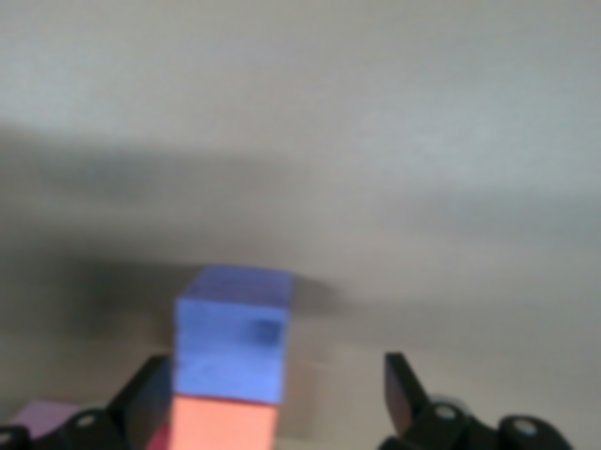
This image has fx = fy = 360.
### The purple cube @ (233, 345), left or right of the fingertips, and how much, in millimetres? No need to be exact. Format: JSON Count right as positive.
{"right_mm": -28}

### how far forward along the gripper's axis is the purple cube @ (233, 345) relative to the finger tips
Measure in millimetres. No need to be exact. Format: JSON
{"result_mm": 38}

